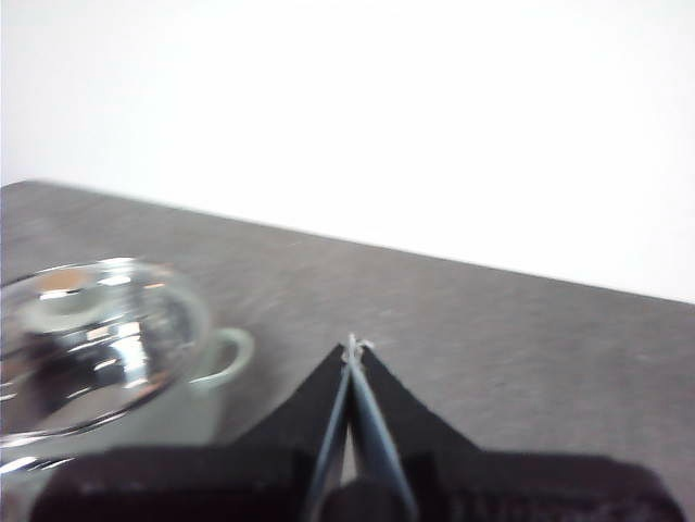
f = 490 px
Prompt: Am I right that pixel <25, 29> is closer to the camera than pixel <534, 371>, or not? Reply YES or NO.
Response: NO

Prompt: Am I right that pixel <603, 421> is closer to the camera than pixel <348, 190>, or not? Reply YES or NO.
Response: YES

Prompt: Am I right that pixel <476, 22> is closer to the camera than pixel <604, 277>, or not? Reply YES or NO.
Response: YES

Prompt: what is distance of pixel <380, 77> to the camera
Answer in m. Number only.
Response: 0.732

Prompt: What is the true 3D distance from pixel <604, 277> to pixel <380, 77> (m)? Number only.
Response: 0.476

